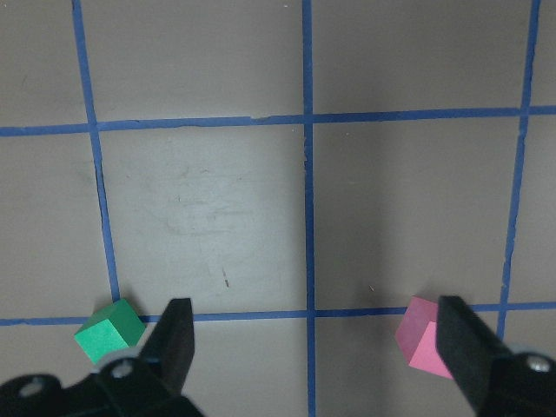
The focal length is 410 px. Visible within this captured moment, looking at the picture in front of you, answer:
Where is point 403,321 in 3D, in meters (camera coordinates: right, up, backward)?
(0.146, -0.140, -0.500)

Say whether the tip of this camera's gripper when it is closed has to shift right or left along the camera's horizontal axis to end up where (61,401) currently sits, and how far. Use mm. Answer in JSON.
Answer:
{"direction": "left", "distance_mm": 64}

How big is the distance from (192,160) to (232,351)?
0.805ft

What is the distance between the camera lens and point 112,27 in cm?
42.3

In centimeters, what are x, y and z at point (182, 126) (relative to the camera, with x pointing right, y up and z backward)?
(-11.2, 8.9, -44.8)

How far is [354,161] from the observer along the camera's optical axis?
18.02 inches

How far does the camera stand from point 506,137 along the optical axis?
45.2 cm

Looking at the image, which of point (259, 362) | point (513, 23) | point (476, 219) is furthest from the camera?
point (259, 362)

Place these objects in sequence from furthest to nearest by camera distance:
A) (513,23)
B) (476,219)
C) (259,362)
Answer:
(259,362) → (476,219) → (513,23)

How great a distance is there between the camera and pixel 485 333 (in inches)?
4.55

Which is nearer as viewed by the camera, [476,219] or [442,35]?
[442,35]

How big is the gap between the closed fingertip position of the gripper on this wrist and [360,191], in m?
0.321

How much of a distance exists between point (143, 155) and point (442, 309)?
392mm

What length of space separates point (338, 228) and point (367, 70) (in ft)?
0.582

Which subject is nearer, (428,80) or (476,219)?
(428,80)

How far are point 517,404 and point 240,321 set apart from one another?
44.9cm

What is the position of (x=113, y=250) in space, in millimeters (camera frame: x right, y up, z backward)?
(-204, -51, -482)

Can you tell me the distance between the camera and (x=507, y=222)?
476 mm

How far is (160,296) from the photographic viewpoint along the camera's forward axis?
0.496 metres

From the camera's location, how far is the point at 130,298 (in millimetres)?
497

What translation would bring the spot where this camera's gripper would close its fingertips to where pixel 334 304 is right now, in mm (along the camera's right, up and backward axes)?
(49, -81, -341)

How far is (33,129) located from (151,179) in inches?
5.46

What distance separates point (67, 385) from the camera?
1.720 feet

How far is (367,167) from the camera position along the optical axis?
45.9cm

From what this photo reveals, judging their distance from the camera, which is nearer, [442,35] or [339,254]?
[442,35]

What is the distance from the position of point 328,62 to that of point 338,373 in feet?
1.250

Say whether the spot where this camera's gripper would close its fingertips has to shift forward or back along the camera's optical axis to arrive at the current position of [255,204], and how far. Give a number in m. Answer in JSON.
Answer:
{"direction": "forward", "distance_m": 0.310}
